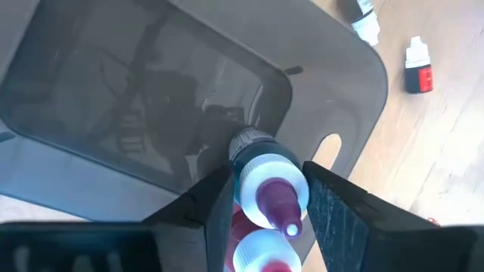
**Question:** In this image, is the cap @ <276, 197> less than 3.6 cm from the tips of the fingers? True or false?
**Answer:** True

